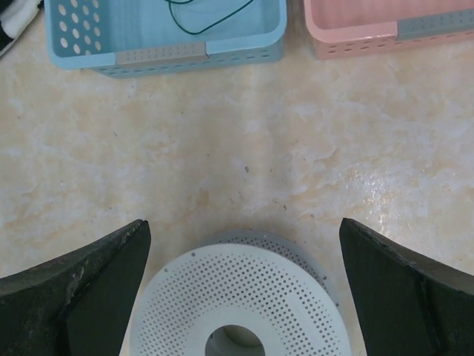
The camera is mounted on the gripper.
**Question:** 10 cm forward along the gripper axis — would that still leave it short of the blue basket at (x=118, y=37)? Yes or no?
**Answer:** yes

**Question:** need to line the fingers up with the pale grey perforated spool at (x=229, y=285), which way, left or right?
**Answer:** left

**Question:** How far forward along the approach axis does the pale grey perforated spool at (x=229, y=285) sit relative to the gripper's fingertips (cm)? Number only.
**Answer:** 2.9

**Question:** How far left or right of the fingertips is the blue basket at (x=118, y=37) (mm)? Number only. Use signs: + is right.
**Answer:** -145

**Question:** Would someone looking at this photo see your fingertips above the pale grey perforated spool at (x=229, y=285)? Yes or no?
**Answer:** yes

